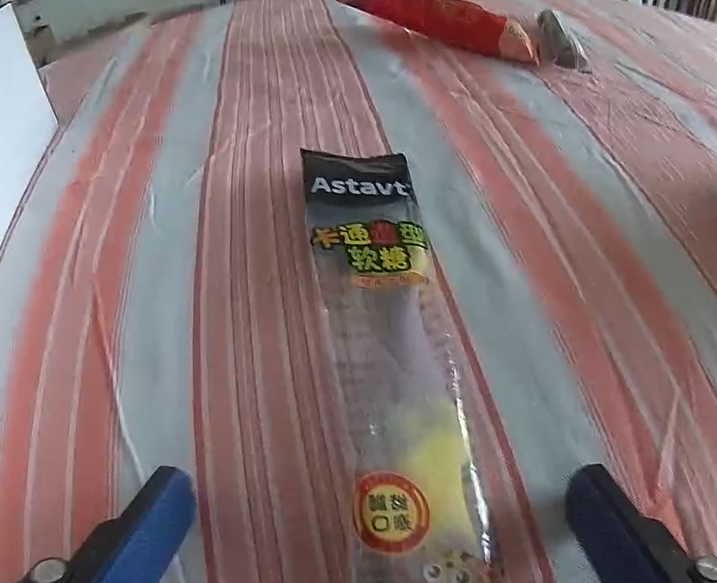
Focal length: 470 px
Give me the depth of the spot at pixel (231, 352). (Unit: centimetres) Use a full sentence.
The camera is separated from the spot at pixel (231, 352) by 13.7 cm.
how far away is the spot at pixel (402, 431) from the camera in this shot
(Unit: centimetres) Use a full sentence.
The camera sees the spot at pixel (402, 431) at a depth of 10.5 cm.
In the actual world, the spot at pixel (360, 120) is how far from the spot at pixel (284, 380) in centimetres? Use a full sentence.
The actual distance between the spot at pixel (360, 120) and the spot at pixel (284, 380) is close to 13.9 cm.
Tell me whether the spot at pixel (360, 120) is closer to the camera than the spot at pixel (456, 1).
yes
